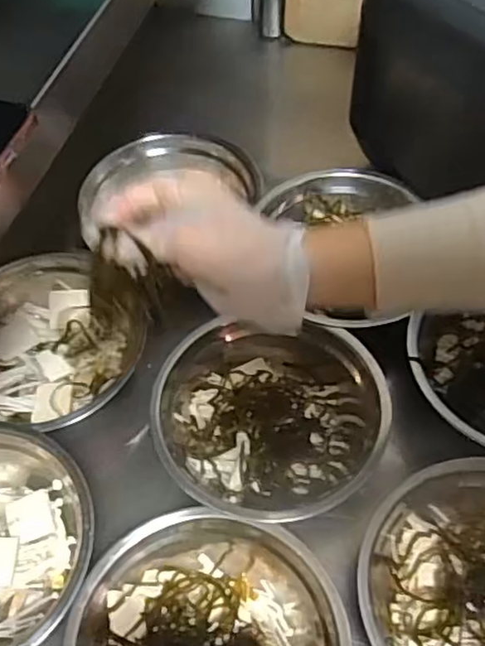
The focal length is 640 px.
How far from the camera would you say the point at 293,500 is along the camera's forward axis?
51.1 centimetres

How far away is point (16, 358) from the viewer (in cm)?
61.3

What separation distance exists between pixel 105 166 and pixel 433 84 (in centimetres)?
34.4

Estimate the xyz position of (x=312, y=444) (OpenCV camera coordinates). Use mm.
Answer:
(59, 105, 545)

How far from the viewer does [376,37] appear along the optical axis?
629 mm

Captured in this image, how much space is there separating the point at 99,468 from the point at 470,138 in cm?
49.7

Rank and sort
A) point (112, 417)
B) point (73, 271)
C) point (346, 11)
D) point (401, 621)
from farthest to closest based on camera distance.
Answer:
point (346, 11), point (73, 271), point (112, 417), point (401, 621)

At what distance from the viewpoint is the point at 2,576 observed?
485mm

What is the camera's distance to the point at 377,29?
2.042ft

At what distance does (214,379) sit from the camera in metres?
0.585

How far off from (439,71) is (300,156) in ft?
0.870

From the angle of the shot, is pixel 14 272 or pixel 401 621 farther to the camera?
pixel 14 272

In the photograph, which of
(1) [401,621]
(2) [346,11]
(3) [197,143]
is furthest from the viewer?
(2) [346,11]

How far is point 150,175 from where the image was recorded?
0.719 m

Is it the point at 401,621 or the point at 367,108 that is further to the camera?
the point at 367,108

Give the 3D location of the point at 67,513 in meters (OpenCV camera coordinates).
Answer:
(-0.146, 0.159, 0.522)

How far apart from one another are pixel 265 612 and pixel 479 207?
32.9cm

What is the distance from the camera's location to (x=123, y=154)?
0.707 m

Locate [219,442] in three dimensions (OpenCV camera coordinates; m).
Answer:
(-0.020, 0.104, 0.544)

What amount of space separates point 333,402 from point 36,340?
0.959 feet

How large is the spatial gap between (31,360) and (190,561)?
9.65 inches

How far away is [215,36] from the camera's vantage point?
921mm

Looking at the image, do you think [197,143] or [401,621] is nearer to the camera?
[401,621]
